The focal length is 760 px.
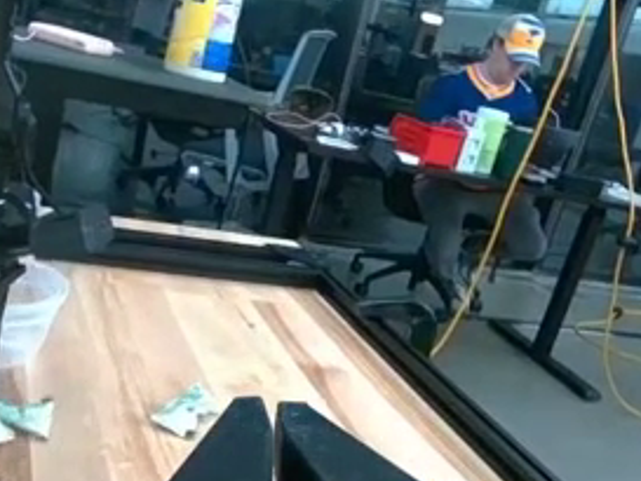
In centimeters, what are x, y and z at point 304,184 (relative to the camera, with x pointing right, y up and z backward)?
(-7.7, 21.2, -298.8)

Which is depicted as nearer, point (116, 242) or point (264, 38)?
point (116, 242)

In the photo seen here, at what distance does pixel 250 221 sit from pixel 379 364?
2561 millimetres

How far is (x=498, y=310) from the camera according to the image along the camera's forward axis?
3.531 metres

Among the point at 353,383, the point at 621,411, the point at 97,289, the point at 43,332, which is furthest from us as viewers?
the point at 621,411

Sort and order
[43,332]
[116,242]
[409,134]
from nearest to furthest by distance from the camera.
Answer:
[43,332] → [116,242] → [409,134]

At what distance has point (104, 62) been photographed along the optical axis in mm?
1245

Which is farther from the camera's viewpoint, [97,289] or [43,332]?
[97,289]

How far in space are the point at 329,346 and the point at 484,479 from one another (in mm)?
192

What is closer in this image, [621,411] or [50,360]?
[50,360]

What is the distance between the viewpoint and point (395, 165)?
2.392m

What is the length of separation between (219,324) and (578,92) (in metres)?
3.415

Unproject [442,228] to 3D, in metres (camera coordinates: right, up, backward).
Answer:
(0.437, 0.037, -2.947)

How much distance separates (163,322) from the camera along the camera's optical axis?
61.8 centimetres

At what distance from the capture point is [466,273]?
3.251m

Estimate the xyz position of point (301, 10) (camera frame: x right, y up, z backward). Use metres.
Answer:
(-0.102, 1.020, -3.511)

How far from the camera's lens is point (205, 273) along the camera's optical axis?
30.08 inches

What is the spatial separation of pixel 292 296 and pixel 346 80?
9.387 ft

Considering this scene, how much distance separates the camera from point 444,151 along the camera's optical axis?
8.277ft

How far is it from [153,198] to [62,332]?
269.5 centimetres

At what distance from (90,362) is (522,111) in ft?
7.772

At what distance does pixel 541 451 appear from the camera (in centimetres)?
244.4

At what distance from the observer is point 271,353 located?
616 millimetres
